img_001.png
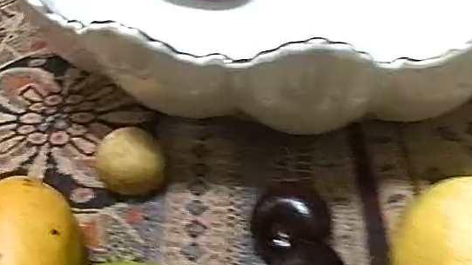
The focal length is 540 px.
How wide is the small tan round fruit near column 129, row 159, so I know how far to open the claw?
About 1.0 inches.
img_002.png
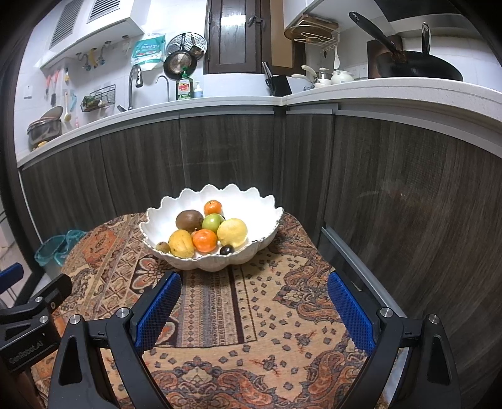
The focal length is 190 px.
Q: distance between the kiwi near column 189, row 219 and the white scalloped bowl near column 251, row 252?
The distance is about 6.5 inches.
